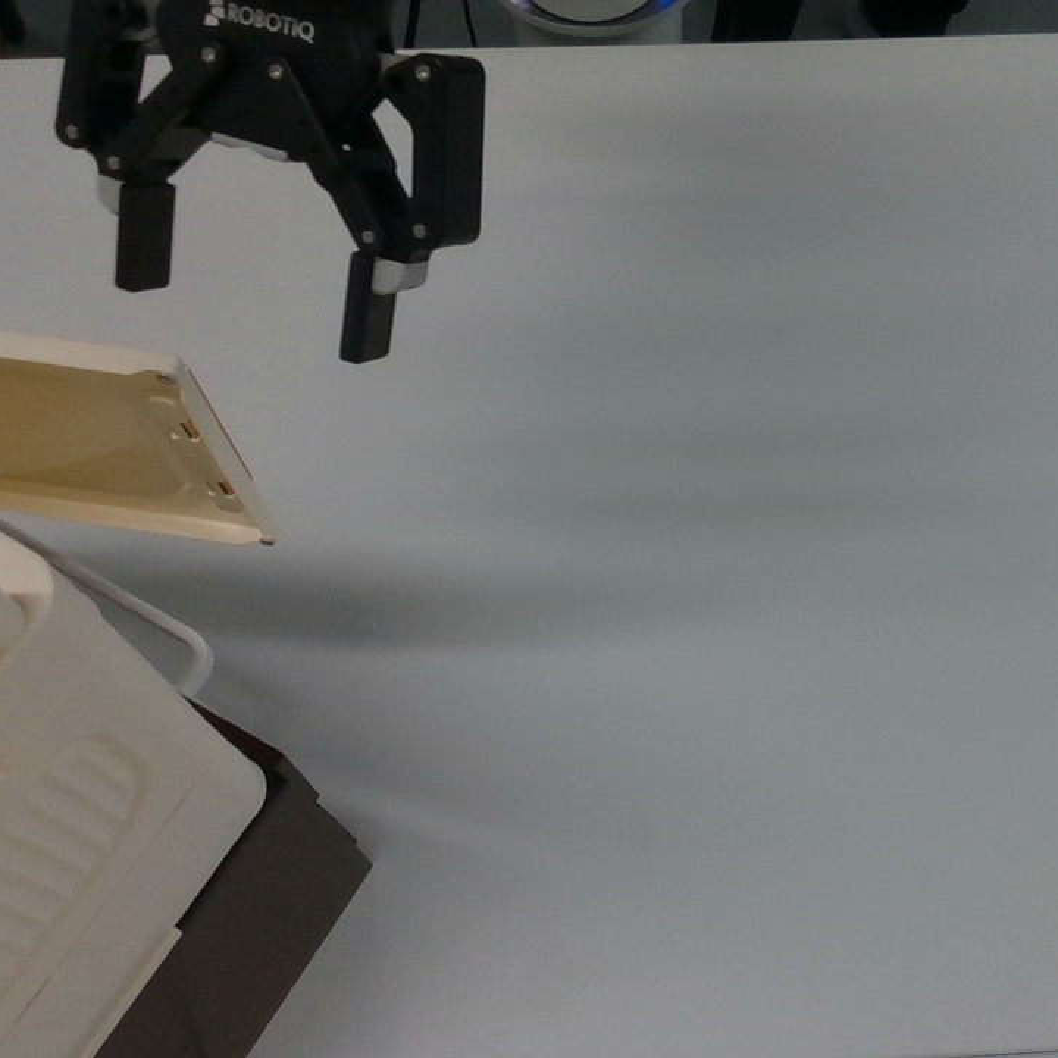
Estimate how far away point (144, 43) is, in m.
0.44
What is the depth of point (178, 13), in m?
0.42
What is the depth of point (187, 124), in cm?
44.6
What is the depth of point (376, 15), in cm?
41.1
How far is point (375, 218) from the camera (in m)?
0.42
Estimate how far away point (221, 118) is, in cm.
42.9
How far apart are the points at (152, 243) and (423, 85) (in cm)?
13.1
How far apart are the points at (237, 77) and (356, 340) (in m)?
0.09
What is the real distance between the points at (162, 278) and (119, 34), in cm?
8.4
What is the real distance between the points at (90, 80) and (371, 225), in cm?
11.3
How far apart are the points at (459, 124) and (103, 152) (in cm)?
13.4
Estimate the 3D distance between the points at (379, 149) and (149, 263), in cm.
9.9
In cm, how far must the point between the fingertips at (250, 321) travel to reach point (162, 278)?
4.3
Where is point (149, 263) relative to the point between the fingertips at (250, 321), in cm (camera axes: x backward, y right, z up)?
-0.5, -3.8, 2.1
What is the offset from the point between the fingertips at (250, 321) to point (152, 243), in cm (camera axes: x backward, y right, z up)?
-0.3, -3.6, 2.8
